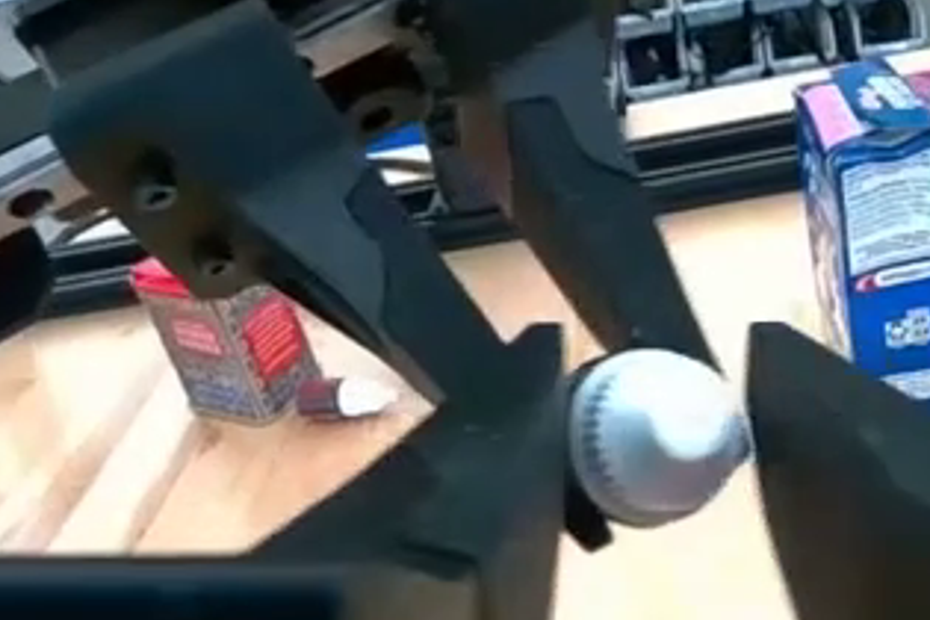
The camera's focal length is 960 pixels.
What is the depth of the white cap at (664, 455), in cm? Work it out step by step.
Actual span ≈ 1.7 cm
Edge pixels: (619, 355), (690, 511)
Apparent span = sqrt((690 - 619)^2 + (511 - 355)^2) = 171 px
Depth = focal length * actual span / apparent span = 960 * 1.7 / 171 = 9.5 cm
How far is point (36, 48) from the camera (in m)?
0.119
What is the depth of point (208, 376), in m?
0.469
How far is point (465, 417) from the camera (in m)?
0.079
